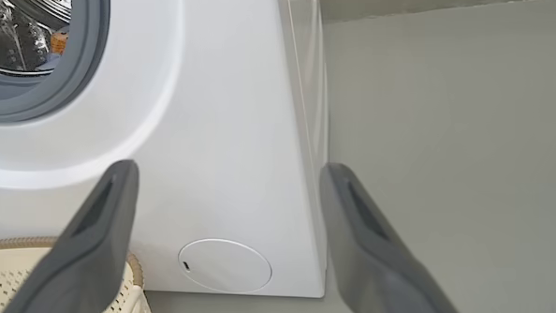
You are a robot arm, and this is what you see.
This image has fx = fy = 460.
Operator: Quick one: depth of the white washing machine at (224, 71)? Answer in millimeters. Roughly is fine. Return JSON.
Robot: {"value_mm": 354}
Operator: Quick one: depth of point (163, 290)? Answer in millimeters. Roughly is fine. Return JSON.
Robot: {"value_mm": 589}
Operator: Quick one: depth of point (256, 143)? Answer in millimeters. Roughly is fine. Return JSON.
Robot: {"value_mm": 398}
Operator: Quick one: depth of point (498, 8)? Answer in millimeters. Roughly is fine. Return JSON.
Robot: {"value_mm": 1017}
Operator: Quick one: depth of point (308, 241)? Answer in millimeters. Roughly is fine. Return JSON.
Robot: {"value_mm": 475}
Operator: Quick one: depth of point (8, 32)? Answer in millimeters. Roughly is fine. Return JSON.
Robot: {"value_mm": 602}
